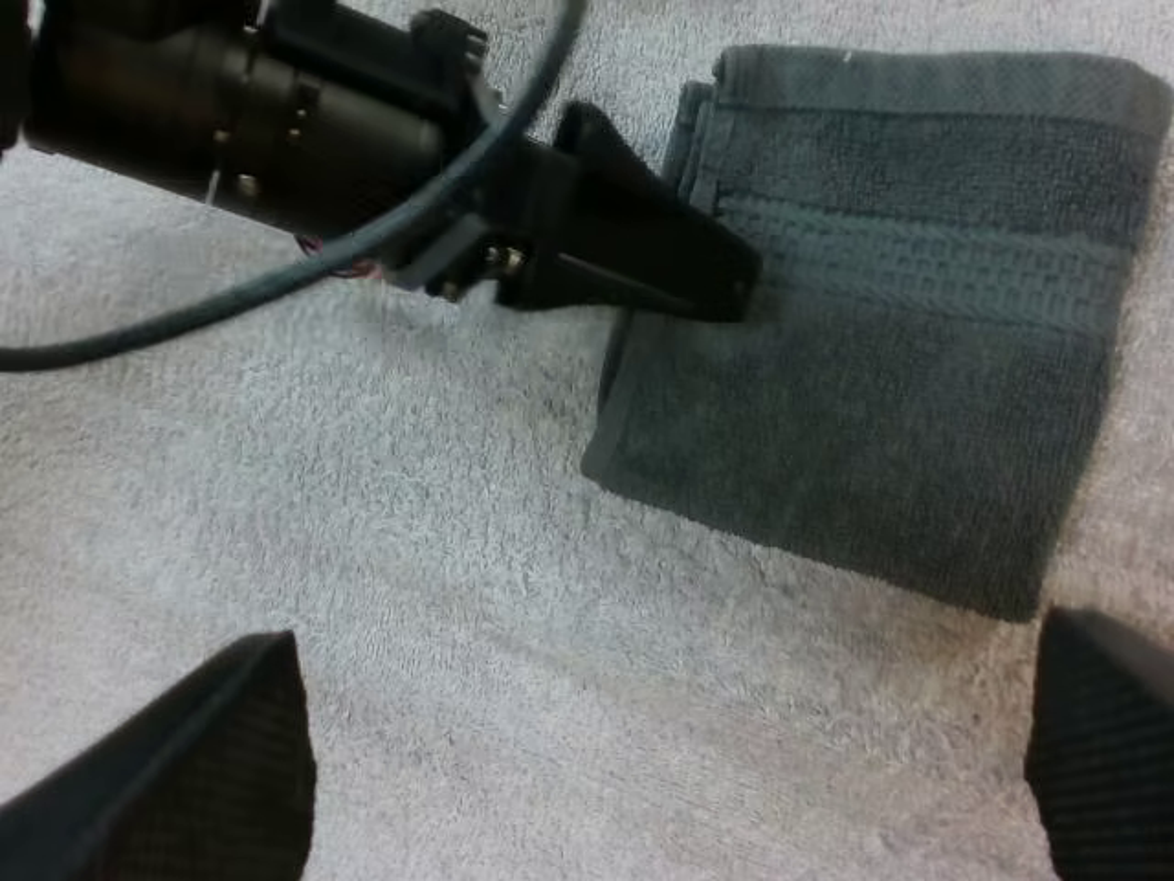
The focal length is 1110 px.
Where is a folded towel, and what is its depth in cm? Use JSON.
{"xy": [899, 368], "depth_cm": 35.0}
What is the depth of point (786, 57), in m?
0.383
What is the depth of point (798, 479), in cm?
35.6
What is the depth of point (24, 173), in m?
0.519
